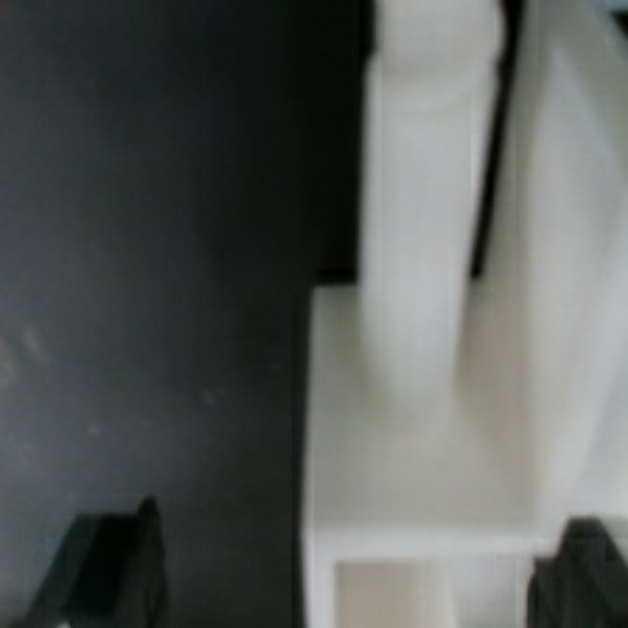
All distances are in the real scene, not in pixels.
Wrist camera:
**What's the as-the-crow-flies distance from the point at <26, 189> to the point at <379, 357>?**
6.3 centimeters

**Find the real distance, not the image one, between the point at <91, 508> and the point at <444, 480>.**
9.1 centimeters

**Report the depth value at the point at <91, 508>.**
11.3 centimeters

